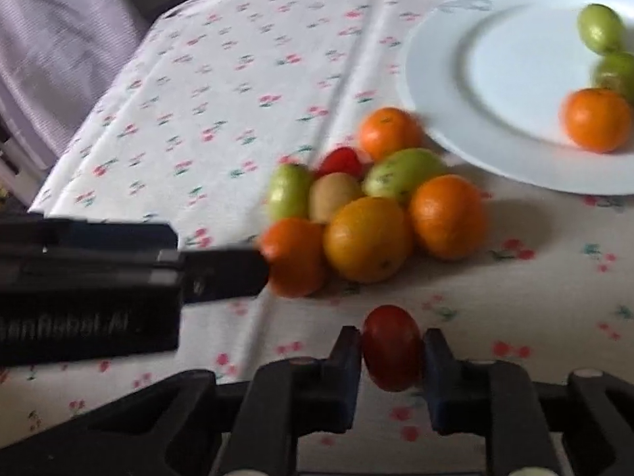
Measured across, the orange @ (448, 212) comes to 2.8 centimetres.
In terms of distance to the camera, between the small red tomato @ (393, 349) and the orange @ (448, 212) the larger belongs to the orange.
